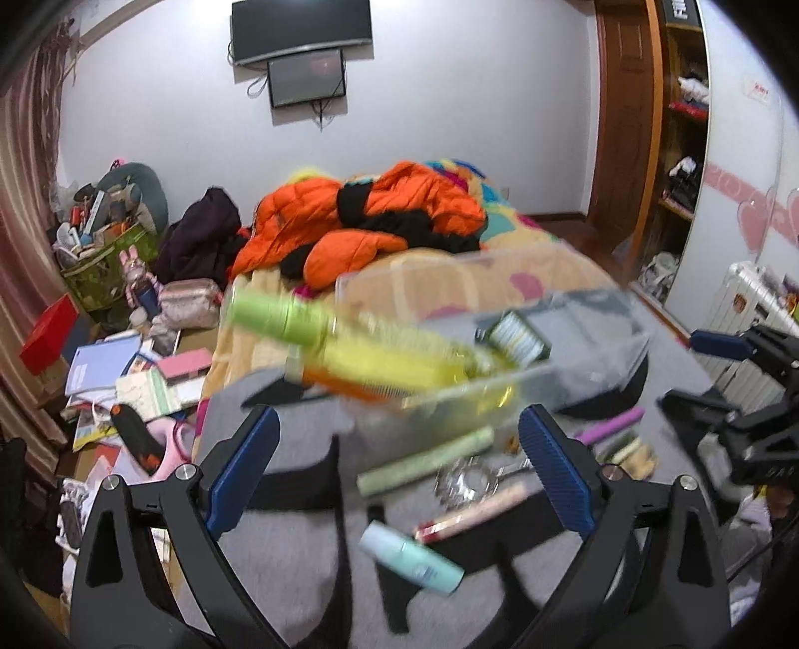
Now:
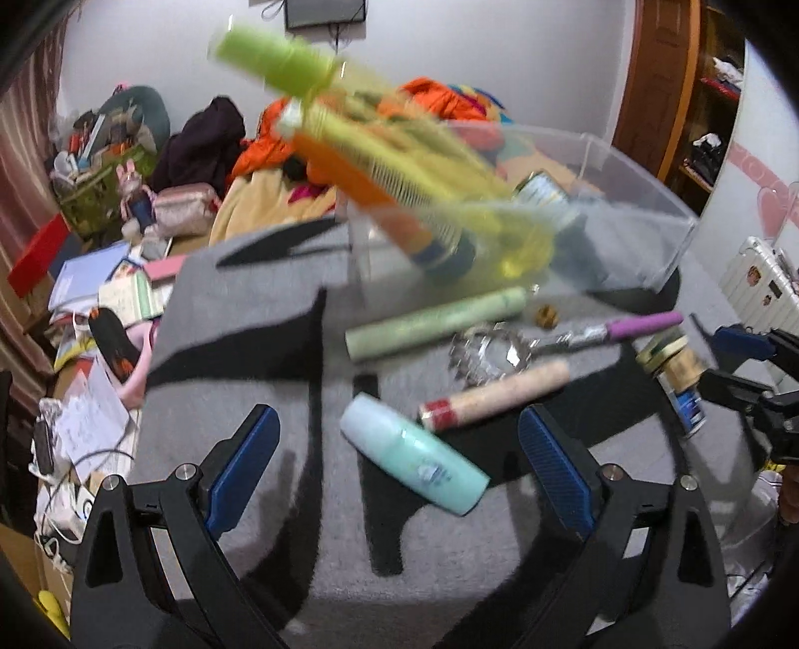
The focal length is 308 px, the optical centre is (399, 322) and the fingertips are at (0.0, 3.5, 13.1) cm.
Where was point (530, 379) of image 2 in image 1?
[493, 502]
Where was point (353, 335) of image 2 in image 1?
[363, 478]
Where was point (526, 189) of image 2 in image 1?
[496, 332]
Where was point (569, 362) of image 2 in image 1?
[528, 482]
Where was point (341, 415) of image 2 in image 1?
[360, 537]
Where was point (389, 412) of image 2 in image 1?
[393, 533]
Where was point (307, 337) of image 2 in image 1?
[328, 483]
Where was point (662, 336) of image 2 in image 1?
[615, 443]
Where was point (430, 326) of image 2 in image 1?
[419, 469]
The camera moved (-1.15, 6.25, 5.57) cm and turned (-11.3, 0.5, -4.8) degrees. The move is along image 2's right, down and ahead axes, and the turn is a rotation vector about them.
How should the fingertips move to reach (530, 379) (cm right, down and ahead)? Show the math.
Match in image 1: (493, 502)
Lens distortion: too large to triangulate
Estimated depth: about 14.1 cm
Right of the camera: about 6.5 cm
Down from the camera: about 2.8 cm
Offset = (right, down, depth) - fingertips = (6.5, 2.8, 14.1) - (0.0, 3.5, 13.1) = (6.5, -0.7, 1.0) cm
Between the fingers? no
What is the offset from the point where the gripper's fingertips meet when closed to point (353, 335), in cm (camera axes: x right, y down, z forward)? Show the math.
Match in image 1: (363, 478)
Lens distortion: too large to triangulate
Estimated depth: about 16.0 cm
Right of the camera = (x - centre x) * depth / focal length = (353 - 399) * 16.0 / 308 = -2.4 cm
Down from the camera = (y - centre y) * depth / focal length = (335 - 322) * 16.0 / 308 = 0.7 cm
Offset = (right, down, depth) - fingertips = (-2.4, 0.7, 16.0) - (0.0, 3.5, 13.1) = (-2.4, -2.8, 2.9) cm
Between the fingers? no
